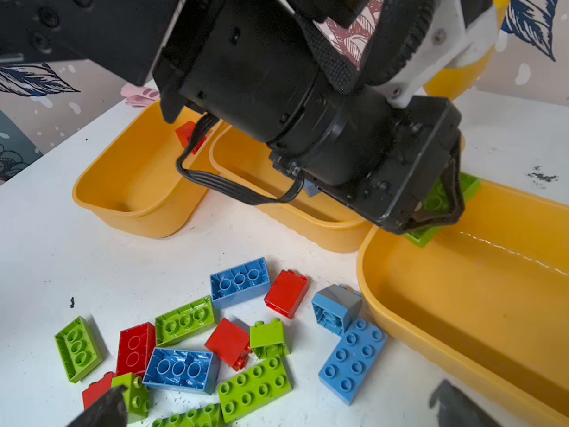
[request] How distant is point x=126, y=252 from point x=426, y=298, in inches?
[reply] Approximately 14.8 inches.
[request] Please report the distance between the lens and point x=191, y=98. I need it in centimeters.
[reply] Depth: 13.8 centimeters.
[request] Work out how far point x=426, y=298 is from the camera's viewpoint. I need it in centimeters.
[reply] Roughly 30.2 centimeters from the viewpoint.
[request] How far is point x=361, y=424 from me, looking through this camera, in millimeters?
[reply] The depth is 254 millimeters.
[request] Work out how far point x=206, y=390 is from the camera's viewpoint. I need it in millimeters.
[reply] That's 277 millimeters.
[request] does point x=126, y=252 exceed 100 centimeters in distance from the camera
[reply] No.
